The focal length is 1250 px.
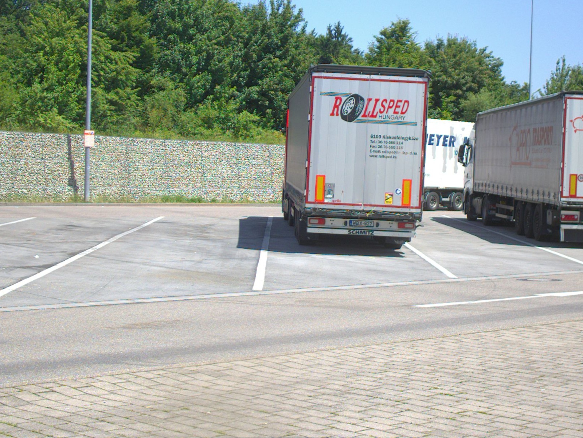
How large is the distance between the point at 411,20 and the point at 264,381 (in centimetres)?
6252

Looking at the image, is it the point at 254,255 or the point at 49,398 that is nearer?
the point at 49,398

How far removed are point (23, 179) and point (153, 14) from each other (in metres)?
13.6

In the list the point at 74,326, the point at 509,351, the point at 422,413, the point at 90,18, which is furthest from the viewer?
the point at 90,18

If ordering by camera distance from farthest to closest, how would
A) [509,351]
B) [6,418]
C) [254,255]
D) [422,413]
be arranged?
[254,255] > [509,351] > [422,413] > [6,418]

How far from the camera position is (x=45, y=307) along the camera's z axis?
15.9 metres

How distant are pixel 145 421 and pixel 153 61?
162ft

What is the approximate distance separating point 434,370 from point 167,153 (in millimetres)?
42405

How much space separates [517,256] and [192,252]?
760 centimetres

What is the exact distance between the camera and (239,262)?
2357 cm

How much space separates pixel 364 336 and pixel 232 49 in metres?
45.9

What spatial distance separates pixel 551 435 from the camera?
7488 millimetres

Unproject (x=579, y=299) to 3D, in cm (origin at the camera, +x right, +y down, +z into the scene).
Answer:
(409, 114, 1775)

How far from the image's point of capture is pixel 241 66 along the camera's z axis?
57.4 meters

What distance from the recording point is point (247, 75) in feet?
192

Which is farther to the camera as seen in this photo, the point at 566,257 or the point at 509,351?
the point at 566,257

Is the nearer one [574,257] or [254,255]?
[254,255]

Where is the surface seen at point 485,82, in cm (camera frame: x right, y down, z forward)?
(1109, -776, 7142)

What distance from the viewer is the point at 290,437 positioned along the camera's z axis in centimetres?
716

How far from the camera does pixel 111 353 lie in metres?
11.3

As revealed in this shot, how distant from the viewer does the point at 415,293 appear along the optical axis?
18726 mm

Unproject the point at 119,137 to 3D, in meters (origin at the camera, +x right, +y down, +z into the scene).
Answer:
(-6.88, -3.24, 49.82)

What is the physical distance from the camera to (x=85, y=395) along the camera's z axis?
8.16m
